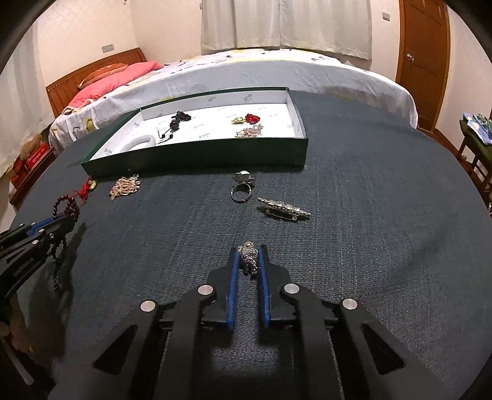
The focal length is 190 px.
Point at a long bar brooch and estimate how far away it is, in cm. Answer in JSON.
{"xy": [284, 209], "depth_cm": 14.8}
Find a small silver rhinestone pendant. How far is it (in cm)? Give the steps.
Position in the image: (248, 257)
Edges: (247, 241), (250, 276)
Apparent span = √((250 − 247)² + (276 − 241)²) = 35 px
True span ≈ 2.4 cm
Depth = focal length × true span ÷ apparent span = 190 × 2.4 ÷ 35 = 13.0 cm
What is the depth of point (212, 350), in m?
0.090
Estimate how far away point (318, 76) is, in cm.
41.2
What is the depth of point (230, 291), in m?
0.080
